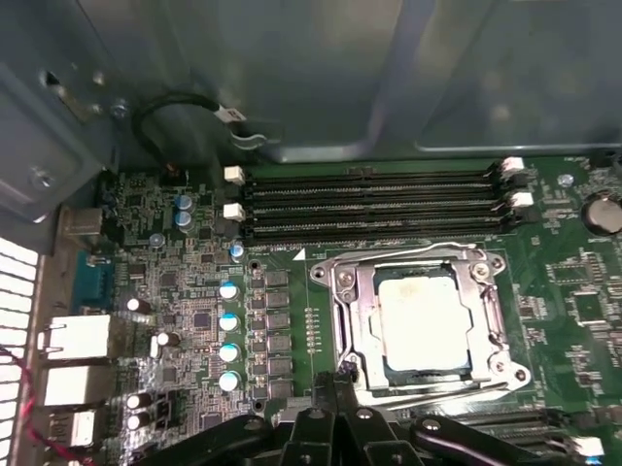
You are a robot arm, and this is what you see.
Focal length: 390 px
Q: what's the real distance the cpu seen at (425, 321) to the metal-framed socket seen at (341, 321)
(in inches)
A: 1.6in.
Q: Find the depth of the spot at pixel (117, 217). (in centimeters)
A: 20.3cm.
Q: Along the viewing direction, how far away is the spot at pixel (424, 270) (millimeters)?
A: 199mm.
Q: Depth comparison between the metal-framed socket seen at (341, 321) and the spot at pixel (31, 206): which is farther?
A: The metal-framed socket seen at (341, 321).
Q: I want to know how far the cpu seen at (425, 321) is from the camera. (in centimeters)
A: 18.6cm.
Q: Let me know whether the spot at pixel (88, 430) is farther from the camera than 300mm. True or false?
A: False.
